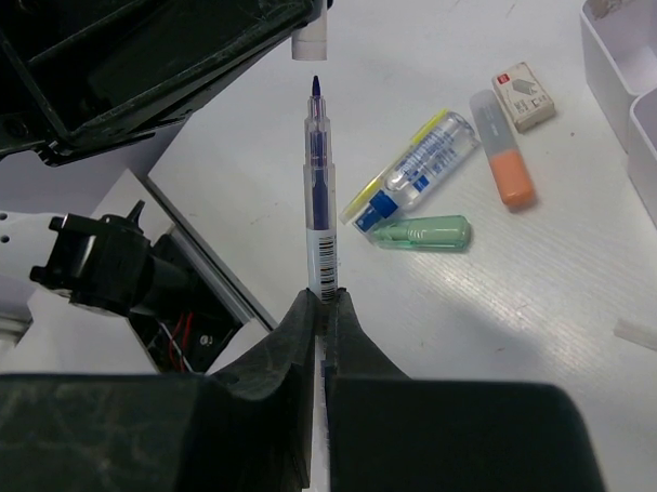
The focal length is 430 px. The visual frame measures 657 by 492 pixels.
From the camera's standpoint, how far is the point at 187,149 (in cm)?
61.5

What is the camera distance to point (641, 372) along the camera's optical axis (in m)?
0.249

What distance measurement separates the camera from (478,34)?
41.2 cm

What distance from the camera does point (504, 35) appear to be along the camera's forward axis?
15.54 inches

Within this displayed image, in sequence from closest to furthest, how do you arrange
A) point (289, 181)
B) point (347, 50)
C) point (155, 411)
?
point (155, 411)
point (289, 181)
point (347, 50)

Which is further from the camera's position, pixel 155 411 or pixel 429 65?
pixel 429 65

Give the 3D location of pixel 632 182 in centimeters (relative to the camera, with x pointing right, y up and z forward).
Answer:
(21.4, 4.5, 29.0)

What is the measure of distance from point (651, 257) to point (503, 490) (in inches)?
12.26

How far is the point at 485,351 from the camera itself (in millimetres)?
302

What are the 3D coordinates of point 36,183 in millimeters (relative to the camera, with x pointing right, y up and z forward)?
(-415, 89, 611)

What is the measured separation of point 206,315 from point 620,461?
14.70 inches

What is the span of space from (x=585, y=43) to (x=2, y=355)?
2.804ft

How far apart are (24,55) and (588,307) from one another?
0.317m

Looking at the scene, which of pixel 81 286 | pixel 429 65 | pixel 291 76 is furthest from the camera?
pixel 291 76

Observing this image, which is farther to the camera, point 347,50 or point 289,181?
point 347,50

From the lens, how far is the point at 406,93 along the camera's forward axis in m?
0.433

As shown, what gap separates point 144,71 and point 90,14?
0.067 ft

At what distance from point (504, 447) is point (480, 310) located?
11.97 inches

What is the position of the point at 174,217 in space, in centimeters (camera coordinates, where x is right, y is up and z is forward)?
(-20.4, 3.7, 56.9)

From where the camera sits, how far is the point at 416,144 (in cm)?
39.9

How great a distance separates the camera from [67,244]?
0.369 metres

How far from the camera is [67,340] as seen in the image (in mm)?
594
